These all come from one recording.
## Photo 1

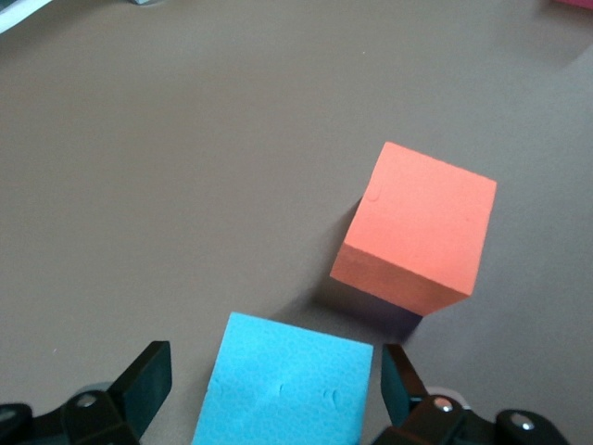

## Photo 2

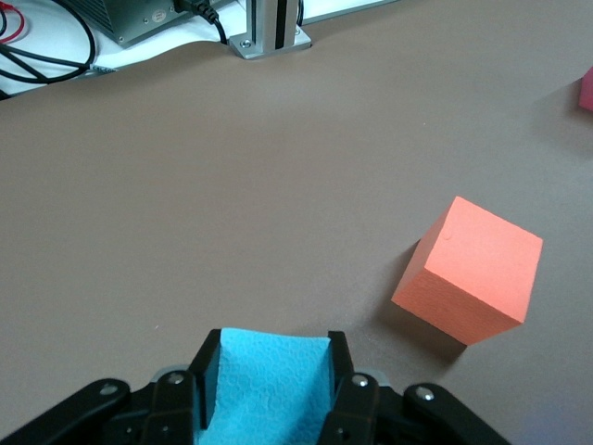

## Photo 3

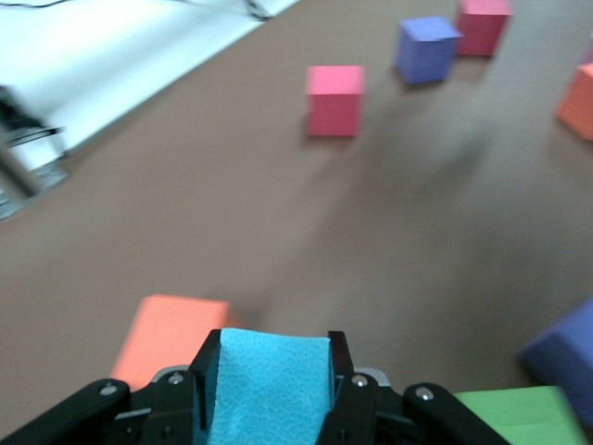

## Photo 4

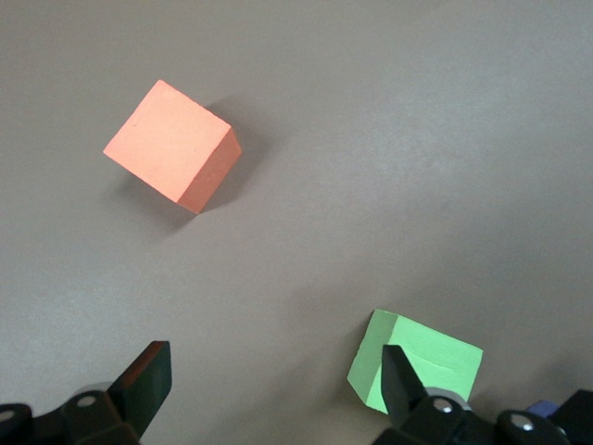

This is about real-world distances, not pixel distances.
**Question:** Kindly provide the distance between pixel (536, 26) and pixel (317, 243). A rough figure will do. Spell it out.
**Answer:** Two hundred seventy-six millimetres

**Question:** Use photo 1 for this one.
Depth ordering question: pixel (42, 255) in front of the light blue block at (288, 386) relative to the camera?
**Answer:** No

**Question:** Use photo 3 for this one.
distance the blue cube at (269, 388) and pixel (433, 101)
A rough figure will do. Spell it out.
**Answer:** Four hundred fifty-nine millimetres

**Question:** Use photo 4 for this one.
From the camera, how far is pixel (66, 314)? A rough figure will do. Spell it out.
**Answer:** Two hundred seventy-eight millimetres

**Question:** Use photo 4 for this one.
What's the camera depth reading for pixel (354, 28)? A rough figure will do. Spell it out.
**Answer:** Three hundred eleven millimetres

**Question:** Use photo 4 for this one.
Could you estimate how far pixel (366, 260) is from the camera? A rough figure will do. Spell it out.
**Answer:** Two hundred ninety-one millimetres

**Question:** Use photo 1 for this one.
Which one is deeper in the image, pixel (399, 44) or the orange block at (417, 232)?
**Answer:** Pixel (399, 44)

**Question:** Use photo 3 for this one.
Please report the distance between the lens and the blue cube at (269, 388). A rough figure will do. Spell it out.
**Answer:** One hundred thirty-six millimetres

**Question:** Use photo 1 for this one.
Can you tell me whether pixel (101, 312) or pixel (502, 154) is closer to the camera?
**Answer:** Pixel (101, 312)

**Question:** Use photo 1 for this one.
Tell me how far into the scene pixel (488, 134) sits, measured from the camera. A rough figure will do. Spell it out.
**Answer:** Two hundred sixty-two millimetres

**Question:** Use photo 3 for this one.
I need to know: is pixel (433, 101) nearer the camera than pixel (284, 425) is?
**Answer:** No

